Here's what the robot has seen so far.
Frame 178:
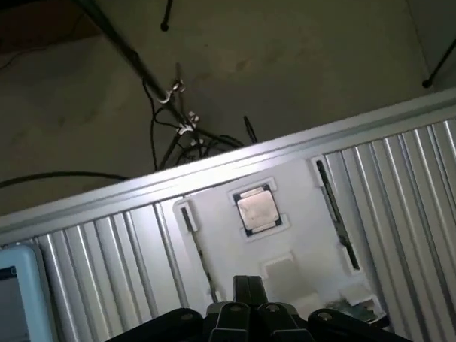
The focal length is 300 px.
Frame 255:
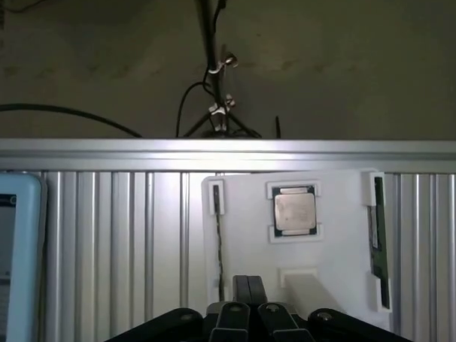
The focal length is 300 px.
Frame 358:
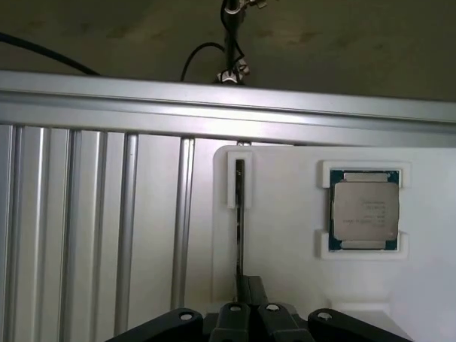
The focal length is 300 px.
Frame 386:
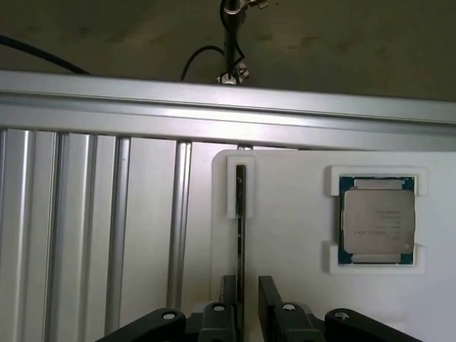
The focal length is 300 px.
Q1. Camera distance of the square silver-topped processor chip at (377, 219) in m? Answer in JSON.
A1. {"estimate_m": 0.17}

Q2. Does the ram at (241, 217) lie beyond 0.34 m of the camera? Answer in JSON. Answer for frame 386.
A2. {"estimate": false}

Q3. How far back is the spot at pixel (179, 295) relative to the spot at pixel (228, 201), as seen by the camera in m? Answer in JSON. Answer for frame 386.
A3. {"estimate_m": 0.03}

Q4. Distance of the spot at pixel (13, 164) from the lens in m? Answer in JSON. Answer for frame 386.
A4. {"estimate_m": 0.19}

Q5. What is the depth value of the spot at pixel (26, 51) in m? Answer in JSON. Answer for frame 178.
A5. {"estimate_m": 1.28}

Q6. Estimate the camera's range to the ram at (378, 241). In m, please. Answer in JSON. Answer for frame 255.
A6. {"estimate_m": 0.31}

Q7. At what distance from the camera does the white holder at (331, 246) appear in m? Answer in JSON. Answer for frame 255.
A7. {"estimate_m": 0.32}

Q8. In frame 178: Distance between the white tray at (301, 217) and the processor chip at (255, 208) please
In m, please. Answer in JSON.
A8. {"estimate_m": 0.06}

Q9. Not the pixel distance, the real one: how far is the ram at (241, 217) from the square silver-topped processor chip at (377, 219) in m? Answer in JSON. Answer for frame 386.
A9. {"estimate_m": 0.08}

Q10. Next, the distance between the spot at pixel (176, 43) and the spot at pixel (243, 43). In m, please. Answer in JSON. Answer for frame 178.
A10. {"estimate_m": 0.29}

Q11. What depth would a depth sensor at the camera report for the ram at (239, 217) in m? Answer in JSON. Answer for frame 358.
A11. {"estimate_m": 0.19}

